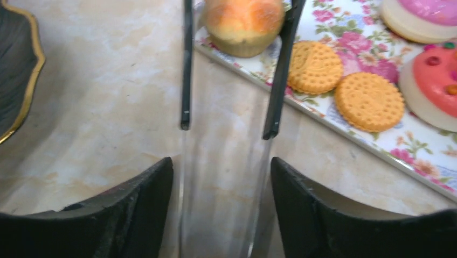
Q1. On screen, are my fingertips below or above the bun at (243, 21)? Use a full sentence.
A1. In the picture, the fingertips are below the bun at (243, 21).

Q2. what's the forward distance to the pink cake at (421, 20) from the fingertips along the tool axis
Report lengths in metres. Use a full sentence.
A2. The pink cake at (421, 20) lies ahead of the gripper tips, along the gripper axis, by 0.113 m.

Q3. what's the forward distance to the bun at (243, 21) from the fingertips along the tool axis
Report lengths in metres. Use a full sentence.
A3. The bun at (243, 21) lies ahead of the gripper tips, along the gripper axis, by 0.085 m.

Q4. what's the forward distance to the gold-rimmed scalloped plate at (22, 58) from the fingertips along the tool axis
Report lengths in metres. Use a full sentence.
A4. The gold-rimmed scalloped plate at (22, 58) lies ahead of the gripper tips, along the gripper axis, by 0.049 m.

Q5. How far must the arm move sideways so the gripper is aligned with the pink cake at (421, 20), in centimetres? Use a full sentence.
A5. For the fingers to line up with the pink cake at (421, 20), the hand should shift 16.4 cm to the right.

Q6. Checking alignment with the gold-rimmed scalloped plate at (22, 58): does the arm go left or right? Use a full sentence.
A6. In the photo, the gold-rimmed scalloped plate at (22, 58) is found to the left of the gripper.

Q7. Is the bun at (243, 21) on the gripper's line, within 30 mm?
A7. no

